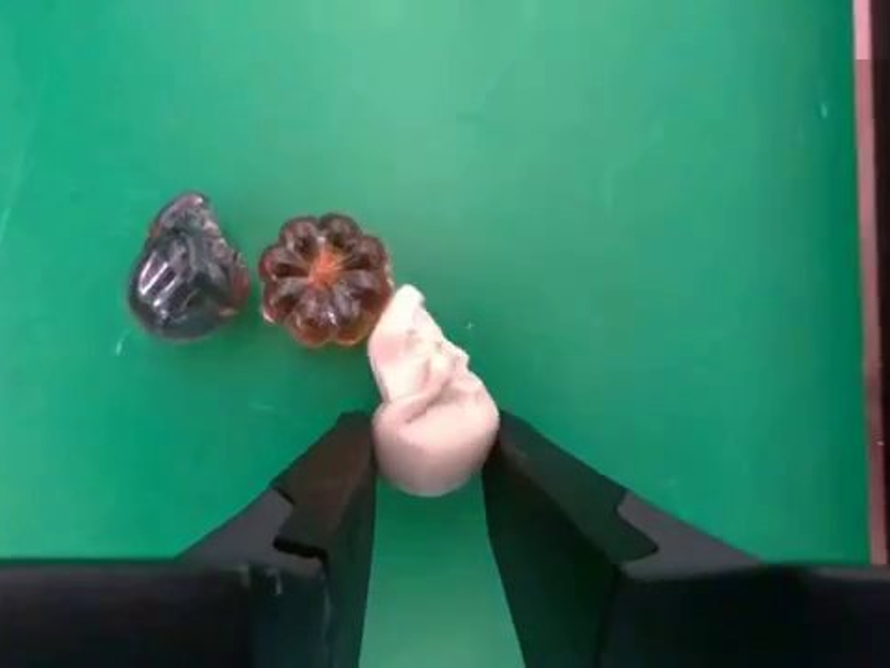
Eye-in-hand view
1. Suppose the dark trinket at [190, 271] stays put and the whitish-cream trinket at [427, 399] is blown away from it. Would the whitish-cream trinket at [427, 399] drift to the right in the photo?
yes
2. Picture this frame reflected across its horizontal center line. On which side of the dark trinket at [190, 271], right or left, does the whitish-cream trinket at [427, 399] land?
right
